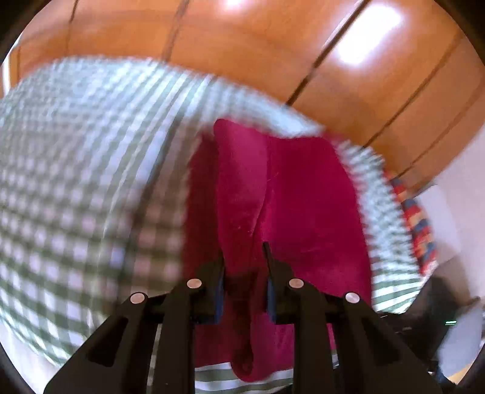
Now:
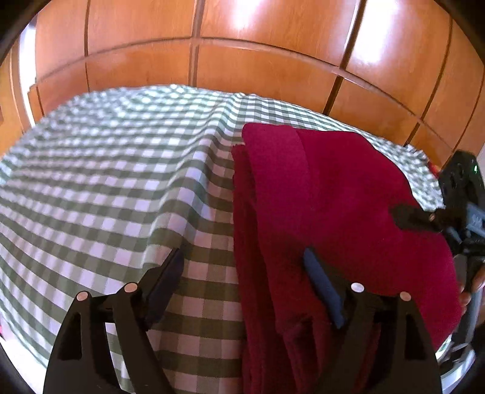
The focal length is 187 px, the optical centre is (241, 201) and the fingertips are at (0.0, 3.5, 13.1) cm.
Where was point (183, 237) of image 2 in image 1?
[136, 214]
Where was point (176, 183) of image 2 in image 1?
[132, 169]
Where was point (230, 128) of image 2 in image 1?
[190, 113]
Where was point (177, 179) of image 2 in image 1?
[133, 167]
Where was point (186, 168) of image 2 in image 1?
[143, 155]
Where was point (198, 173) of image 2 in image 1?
[153, 158]
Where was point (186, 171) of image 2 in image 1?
[142, 158]
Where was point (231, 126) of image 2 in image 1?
[191, 112]
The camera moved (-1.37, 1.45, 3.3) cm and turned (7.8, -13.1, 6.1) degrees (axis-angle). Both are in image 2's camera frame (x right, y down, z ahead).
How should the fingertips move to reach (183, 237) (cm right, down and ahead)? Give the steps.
Match in image 1: (136, 214)
Lens distortion: too large to triangulate
Depth ≈ 13.9 cm
Right of the camera ≈ -4.5 cm
Down from the camera ≈ 2.8 cm
Offset = (right, down, depth) − fingertips = (-4.5, 2.8, 13.9) − (0.0, 3.5, 13.1) = (-4.5, -0.7, 0.8) cm
Between the fingers? maybe
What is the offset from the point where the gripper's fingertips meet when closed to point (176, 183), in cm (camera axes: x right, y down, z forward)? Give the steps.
Match in image 1: (132, 169)
Lens distortion: too large to triangulate
Depth ≈ 16.8 cm
Right of the camera ≈ -6.1 cm
Down from the camera ≈ -1.7 cm
Offset = (right, down, depth) − fingertips = (-6.1, -1.7, 16.8) − (0.0, 3.5, 13.1) = (-6.1, -5.2, 3.7) cm
Between the fingers? no
